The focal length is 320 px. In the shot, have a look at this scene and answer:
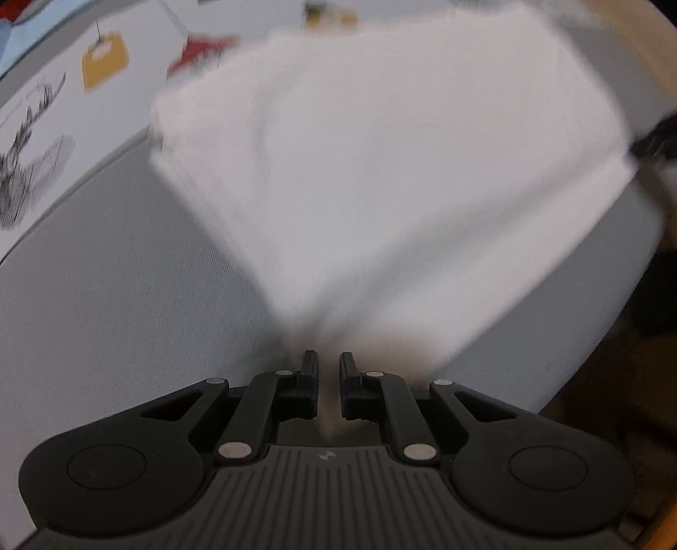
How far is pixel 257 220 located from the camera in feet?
0.61

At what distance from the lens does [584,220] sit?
195 millimetres

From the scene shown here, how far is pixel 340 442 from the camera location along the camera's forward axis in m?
0.16

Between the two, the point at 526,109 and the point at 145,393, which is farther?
the point at 526,109

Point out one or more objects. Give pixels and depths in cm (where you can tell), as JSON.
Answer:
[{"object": "white patterned sheet", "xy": [50, 110]}, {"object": "grey bed cover", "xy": [118, 270], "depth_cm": 17.8}, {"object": "white garment", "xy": [381, 178], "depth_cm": 19.1}]

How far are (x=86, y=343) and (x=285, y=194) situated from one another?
171 millimetres

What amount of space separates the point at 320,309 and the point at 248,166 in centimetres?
10.4

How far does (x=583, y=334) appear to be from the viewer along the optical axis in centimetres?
17.8

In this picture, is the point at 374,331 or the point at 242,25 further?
the point at 242,25

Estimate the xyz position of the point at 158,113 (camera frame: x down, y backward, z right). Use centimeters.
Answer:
(-13.9, -20.3, -14.0)

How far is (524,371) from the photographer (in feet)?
0.56

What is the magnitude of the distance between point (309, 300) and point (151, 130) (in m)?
0.19

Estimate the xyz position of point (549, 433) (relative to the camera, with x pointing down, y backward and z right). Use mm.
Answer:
(37, -56, 54)

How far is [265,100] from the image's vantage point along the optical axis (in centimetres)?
19.8

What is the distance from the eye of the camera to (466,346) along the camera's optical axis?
0.17 meters

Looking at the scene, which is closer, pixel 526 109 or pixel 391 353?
pixel 391 353

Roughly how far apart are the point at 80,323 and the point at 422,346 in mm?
228

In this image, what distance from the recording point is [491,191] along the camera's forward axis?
193mm
